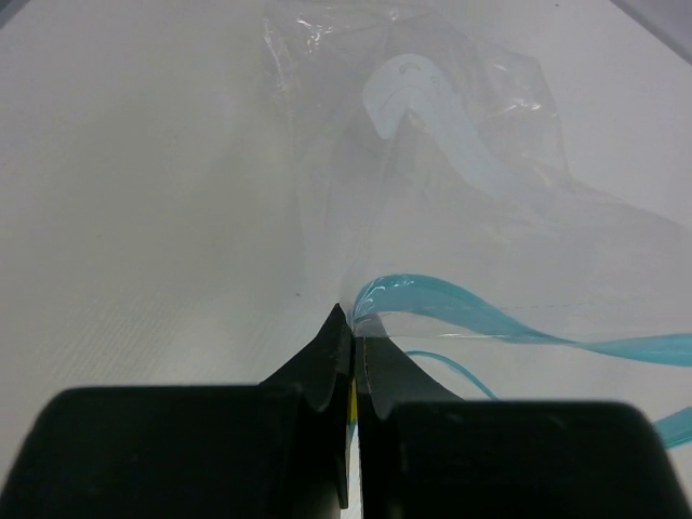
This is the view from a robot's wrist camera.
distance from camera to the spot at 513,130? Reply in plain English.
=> The camera sees the spot at 513,130 at a depth of 356 millimetres.
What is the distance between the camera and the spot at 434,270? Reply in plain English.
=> The range from the camera to the spot at 434,270 is 291 millimetres.
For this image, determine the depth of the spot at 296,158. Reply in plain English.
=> Looking through the camera, the spot at 296,158 is about 314 millimetres away.
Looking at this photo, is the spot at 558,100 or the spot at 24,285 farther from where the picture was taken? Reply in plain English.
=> Of the pair the spot at 558,100 and the spot at 24,285, the one farther out is the spot at 558,100.
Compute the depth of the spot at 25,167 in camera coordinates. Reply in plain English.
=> In camera coordinates, the spot at 25,167 has a depth of 275 millimetres.
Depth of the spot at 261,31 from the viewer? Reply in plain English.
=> The depth at the spot at 261,31 is 323 millimetres.
